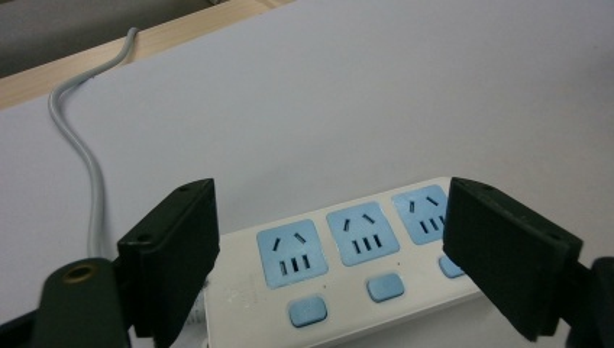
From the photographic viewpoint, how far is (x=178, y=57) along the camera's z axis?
0.334 meters

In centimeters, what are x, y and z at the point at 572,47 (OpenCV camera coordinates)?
(29.3, -13.8, 34.1)

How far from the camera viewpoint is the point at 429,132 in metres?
0.266

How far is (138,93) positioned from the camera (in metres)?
0.300

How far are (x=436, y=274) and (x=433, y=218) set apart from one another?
34mm

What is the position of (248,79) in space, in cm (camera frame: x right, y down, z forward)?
(-5.7, -9.4, 31.2)

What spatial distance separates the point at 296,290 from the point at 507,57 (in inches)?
13.10

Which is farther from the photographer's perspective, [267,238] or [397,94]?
[397,94]

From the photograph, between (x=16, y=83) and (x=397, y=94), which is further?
(x=16, y=83)

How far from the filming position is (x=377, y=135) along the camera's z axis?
265mm

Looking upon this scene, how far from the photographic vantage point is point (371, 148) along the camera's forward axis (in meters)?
0.256

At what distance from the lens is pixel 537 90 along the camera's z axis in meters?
0.298

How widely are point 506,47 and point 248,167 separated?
31.4cm

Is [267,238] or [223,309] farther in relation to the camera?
[267,238]

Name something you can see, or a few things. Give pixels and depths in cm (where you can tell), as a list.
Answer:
- cord (90, 167)
- power strip (341, 261): 17.1 cm

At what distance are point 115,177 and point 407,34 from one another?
13.12 inches

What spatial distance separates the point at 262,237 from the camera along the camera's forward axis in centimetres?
18.0

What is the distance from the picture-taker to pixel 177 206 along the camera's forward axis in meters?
0.081
